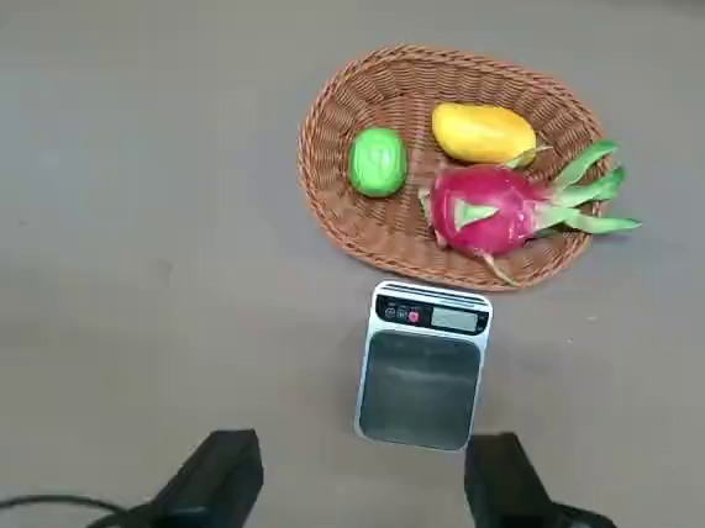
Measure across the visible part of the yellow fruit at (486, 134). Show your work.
True size ≈ 11.2 cm
Edges: (432, 130), (534, 138)
Apparent size = sqrt((534 - 432)^2 + (138 - 130)^2) = 102 px
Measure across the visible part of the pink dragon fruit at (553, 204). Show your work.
True size ≈ 19.8 cm
Edges: (437, 240), (617, 185)
Apparent size = sqrt((617 - 437)^2 + (240 - 185)^2) = 188 px
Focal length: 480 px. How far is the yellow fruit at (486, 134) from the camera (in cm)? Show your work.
Depth = focal length * true size / apparent size = 480 * 11.2 / 102 = 52.7 cm
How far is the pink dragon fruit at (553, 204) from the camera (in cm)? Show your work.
Depth = focal length * true size / apparent size = 480 * 19.8 / 188 = 50.6 cm
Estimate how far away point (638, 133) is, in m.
0.579
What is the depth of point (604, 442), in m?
0.622
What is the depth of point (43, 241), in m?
0.612
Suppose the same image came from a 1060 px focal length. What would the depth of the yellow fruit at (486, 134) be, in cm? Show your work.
Depth = focal length * true size / apparent size = 1060 * 11.2 / 102 = 116.4 cm
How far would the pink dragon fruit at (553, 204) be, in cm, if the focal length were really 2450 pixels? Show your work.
Depth = focal length * true size / apparent size = 2450 * 19.8 / 188 = 258.0 cm
